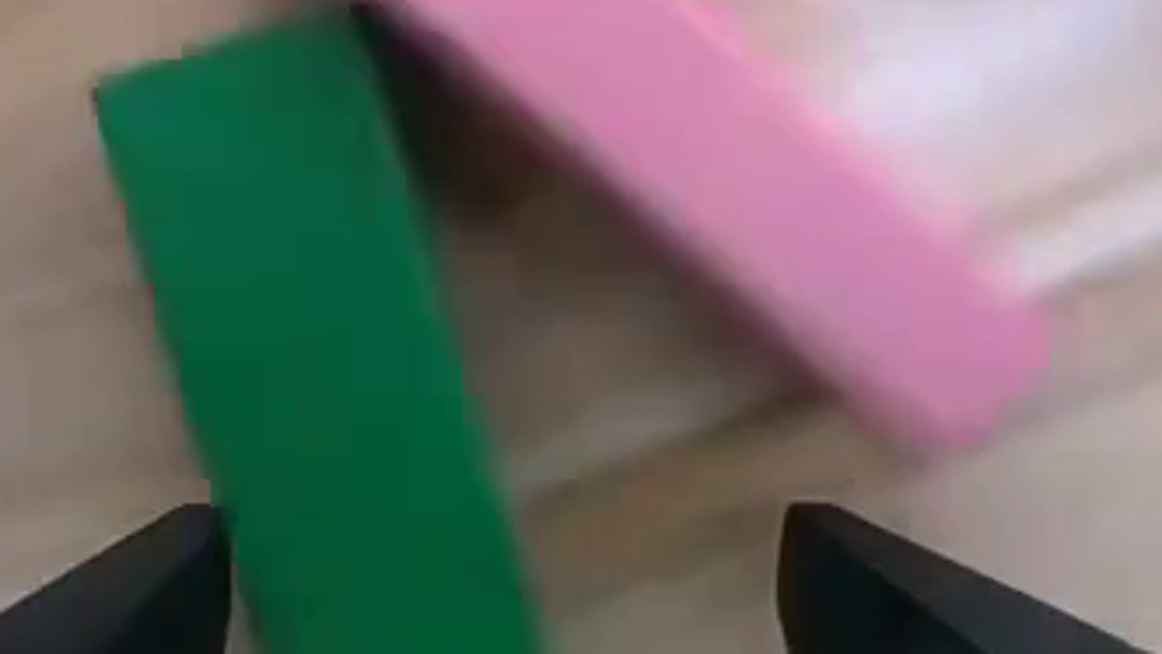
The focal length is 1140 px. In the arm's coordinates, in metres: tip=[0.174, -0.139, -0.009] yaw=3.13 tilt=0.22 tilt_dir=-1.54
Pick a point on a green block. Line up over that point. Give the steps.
Green block: at (330, 564)
Where the gripper would land: (518, 560)
Gap right in the picture ≈ -0.017 m
Gap up in the picture ≈ 0.002 m
Picture right, in the arm's axes = (cos(yaw), sin(yaw)) = (cos(3.13), sin(3.13)) = (-1.000, 0.012)
Picture up, in the arm's axes = (-sin(yaw), cos(yaw)) = (-0.012, -1.000)
Move = gap right · picture right + gap up · picture up = -0.017 · (-1.000, 0.012) + 0.002 · (-0.012, -1.000) = (0.017, -0.002) m
New position = tip + move = (0.174, -0.139) + (0.017, -0.002) = (0.191, -0.141) m
Distance to move = √(0.017² + (-0.002)²) = 0.017 m
Lined up to begin with (within 0.02 m)? 0.017 < 0.02, so yes
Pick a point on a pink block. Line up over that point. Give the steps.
Pink block: at (617, 75)
Where the gripper would land: (518, 560)
Gap right in the picture ≈ 0.006 m
Gap up in the picture ≈ 0.044 m
Picture right, in the arm's axes = (cos(yaw), sin(yaw)) = (cos(3.13), sin(3.13)) = (-1.000, 0.012)
Picture up, in the arm's axes = (-sin(yaw), cos(yaw)) = (-0.012, -1.000)
Move = gap right · picture right + gap up · picture up = 0.006 · (-1.000, 0.012) + 0.044 · (-0.012, -1.000) = (-0.007, -0.044) m
New position = tip + move = (0.174, -0.139) + (-0.007, -0.044) = (0.167, -0.183) m
Distance to move = √((-0.007)² + (-0.044)²) = 0.045 m
Lined up to begin with (within 0.02 m)? 0.045 ≥ 0.02, so no
